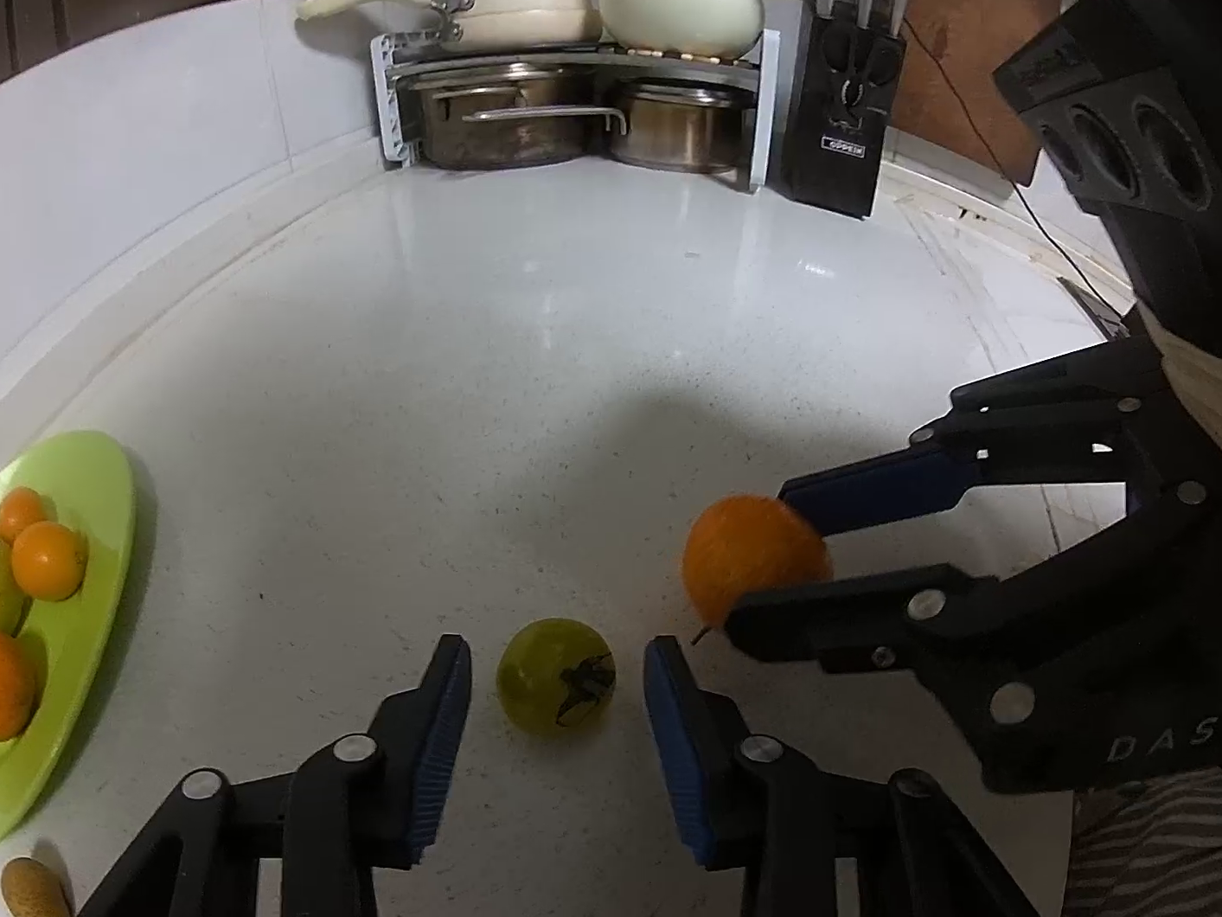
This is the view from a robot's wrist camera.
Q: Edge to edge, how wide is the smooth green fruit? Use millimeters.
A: Probably around 28 mm.
